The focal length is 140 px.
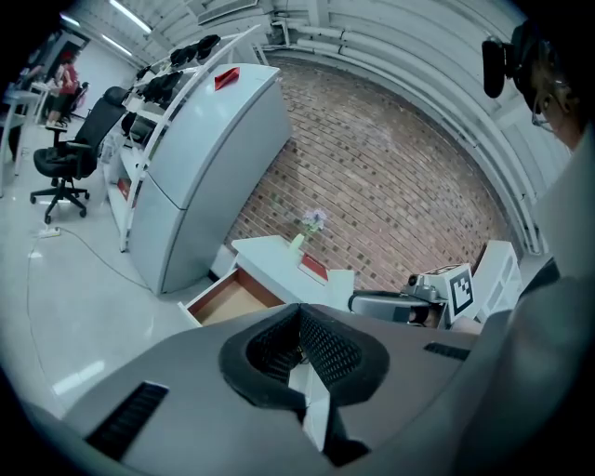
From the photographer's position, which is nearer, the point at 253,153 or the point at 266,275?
the point at 266,275

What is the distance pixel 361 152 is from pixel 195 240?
144.1 cm

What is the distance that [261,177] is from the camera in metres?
1.173

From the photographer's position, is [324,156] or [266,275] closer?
[266,275]

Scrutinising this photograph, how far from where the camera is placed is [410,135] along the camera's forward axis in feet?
3.063

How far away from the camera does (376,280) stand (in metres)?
1.069

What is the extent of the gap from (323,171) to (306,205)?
12.76 inches

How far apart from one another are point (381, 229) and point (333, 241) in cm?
41.1

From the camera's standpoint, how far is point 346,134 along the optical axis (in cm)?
103.6

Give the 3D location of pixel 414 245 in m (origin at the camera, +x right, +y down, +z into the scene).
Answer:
(0.986, 0.084, 1.000)

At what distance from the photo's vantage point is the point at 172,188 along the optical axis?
0.578m

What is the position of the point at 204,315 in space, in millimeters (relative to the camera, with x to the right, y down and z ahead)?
(-403, 344, 494)

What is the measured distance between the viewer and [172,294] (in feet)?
2.716

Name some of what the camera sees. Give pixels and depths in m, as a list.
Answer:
- drawer [231,299]: 0.607 m

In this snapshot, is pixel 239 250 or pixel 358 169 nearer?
pixel 239 250

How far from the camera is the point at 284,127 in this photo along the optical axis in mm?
892

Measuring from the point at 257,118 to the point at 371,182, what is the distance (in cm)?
94.3

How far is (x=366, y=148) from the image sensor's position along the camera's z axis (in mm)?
1017
